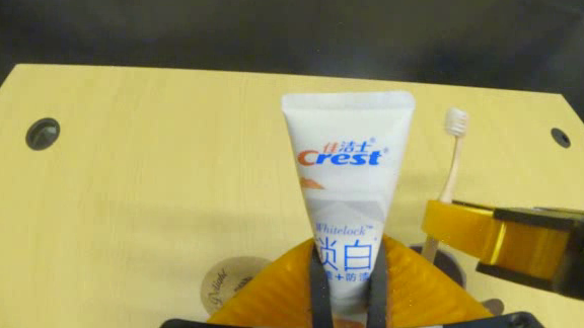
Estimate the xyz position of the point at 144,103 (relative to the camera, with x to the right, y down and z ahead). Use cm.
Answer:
(-22.6, -9.1, 44.3)

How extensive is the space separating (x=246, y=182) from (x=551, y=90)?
33.84 inches

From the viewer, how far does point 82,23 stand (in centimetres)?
49.6

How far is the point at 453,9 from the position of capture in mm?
505

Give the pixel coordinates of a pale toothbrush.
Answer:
(455,131)

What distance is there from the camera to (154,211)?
0.361 meters

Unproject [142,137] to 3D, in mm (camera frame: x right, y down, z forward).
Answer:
(-208, -32, 412)

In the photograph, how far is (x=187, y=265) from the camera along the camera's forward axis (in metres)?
0.333

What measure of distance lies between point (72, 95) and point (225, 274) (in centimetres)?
38.0

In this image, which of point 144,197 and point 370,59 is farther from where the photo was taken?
point 370,59

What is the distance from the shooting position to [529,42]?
547 mm

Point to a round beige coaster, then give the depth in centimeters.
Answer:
[226,283], 33.0 centimeters

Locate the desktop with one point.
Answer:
(133, 186)

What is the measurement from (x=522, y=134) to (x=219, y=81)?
57.2cm

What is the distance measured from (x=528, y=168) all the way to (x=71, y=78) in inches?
31.93

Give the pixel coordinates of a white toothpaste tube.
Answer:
[348,176]

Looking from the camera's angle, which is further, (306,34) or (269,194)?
(306,34)

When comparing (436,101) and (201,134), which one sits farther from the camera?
(436,101)

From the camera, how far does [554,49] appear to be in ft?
1.818

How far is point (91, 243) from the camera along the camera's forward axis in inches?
12.48

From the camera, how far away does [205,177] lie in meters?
0.400
